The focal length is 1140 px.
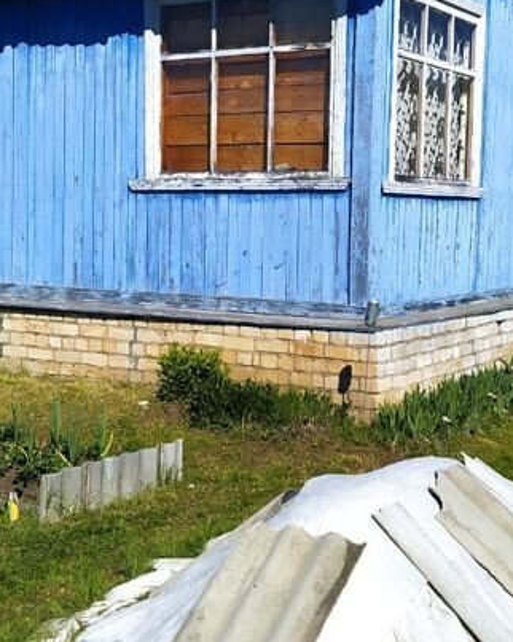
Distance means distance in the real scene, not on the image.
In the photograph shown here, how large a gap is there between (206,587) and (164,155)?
6.43 meters

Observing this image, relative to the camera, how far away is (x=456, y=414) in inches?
371

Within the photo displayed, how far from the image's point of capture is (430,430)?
898 cm

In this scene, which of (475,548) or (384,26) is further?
(384,26)

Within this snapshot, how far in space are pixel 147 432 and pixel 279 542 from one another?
4758 mm

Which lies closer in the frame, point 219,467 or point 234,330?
point 219,467

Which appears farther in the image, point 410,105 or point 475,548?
point 410,105

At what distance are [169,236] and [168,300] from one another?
57cm

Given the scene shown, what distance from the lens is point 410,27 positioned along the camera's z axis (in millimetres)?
9739

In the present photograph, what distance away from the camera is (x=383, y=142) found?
9.13 m

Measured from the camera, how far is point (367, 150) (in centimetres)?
903

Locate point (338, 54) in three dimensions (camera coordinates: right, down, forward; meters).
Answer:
(0.67, -2.16, 9.13)

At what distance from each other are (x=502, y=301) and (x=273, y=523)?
771 cm

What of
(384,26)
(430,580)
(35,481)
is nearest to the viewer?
(430,580)

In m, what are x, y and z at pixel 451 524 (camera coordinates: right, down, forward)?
(0.77, 0.79, 4.59)

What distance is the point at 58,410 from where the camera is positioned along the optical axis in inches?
293

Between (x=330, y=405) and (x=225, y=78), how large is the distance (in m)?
2.96

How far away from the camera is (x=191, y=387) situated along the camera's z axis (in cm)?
953

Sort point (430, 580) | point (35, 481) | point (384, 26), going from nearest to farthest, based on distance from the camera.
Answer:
point (430, 580) < point (35, 481) < point (384, 26)

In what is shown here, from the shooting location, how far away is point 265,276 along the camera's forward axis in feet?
31.6

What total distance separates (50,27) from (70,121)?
37.5 inches

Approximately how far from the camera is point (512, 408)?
10.5 meters

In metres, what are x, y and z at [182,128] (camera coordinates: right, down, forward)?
(-0.66, -1.72, 10.10)
